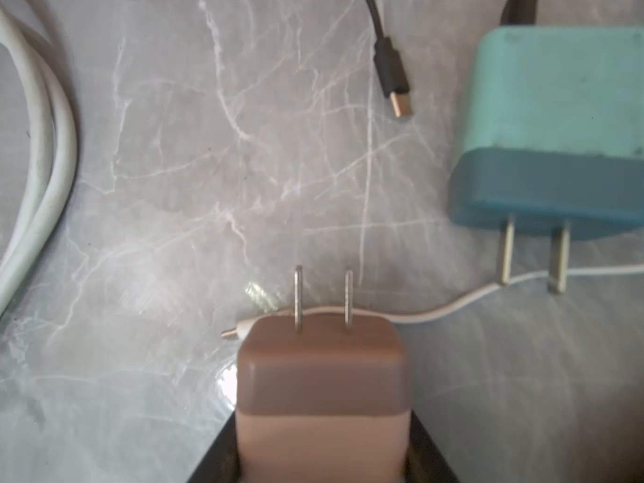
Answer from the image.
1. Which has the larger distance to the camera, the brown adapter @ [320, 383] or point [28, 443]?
point [28, 443]
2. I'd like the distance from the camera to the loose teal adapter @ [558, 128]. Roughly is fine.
7 cm
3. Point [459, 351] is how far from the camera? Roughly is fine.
10 cm
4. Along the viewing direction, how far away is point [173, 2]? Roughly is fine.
13 cm
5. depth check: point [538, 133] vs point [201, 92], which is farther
point [201, 92]
